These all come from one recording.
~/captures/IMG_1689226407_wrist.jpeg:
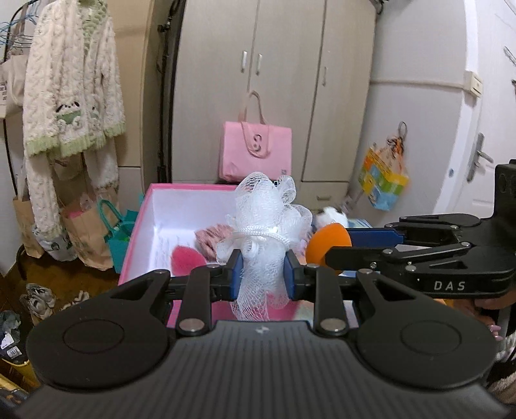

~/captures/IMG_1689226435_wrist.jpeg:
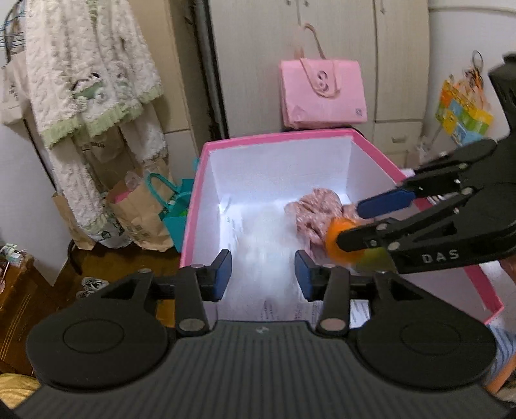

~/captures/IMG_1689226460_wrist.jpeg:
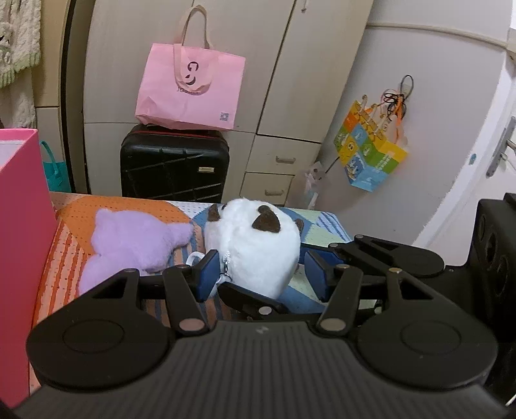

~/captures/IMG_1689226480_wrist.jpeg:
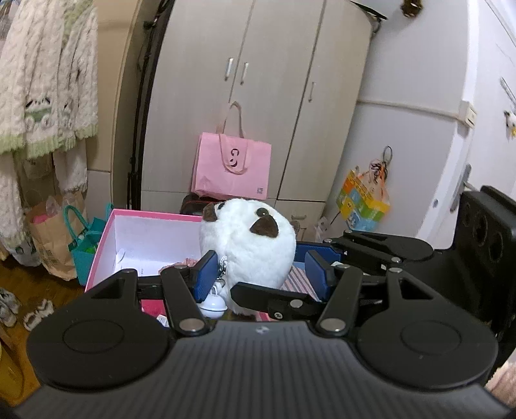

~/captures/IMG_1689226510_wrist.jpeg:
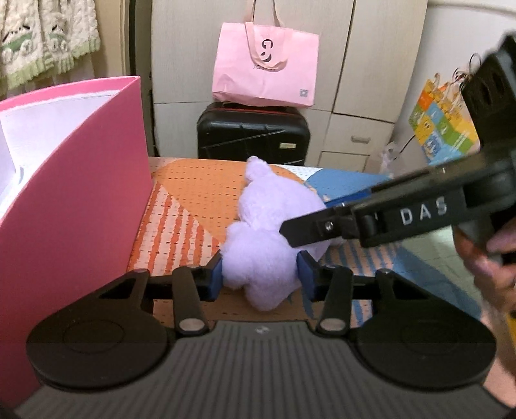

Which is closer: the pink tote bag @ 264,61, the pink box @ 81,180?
pink box
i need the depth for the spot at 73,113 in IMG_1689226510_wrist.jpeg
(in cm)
15.4
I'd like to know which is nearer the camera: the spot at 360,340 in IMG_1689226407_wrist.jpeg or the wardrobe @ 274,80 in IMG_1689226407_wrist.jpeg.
spot at 360,340 in IMG_1689226407_wrist.jpeg
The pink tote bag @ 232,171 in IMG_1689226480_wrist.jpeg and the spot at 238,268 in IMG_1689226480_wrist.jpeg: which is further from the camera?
pink tote bag @ 232,171 in IMG_1689226480_wrist.jpeg
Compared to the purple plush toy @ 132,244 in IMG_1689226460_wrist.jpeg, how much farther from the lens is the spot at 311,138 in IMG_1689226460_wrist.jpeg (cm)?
88.8
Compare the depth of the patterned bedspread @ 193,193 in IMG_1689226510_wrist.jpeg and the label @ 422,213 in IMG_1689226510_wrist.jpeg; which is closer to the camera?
label
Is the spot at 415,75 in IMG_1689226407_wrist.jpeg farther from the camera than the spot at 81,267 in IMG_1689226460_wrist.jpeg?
Yes
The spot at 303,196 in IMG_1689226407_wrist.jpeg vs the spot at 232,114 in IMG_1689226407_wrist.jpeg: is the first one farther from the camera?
Yes
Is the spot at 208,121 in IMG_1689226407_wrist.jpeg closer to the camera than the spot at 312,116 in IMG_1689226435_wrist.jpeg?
No
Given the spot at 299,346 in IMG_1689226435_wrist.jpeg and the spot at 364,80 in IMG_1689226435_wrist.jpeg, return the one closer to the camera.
spot at 299,346 in IMG_1689226435_wrist.jpeg
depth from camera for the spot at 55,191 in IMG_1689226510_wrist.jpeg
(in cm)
6.9
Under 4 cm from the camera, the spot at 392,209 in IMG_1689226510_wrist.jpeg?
No
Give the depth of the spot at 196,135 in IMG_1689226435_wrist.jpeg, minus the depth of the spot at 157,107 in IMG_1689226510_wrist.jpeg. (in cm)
29.9
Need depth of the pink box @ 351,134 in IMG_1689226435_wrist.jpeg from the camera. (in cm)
30.3
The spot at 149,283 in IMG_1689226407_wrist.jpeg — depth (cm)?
8.6
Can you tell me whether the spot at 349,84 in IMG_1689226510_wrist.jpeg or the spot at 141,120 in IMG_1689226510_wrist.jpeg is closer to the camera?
spot at 141,120 in IMG_1689226510_wrist.jpeg
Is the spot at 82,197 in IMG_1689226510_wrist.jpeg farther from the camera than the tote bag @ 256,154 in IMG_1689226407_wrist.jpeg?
No
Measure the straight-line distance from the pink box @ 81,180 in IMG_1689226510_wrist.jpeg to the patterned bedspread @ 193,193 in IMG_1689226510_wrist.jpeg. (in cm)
13.3
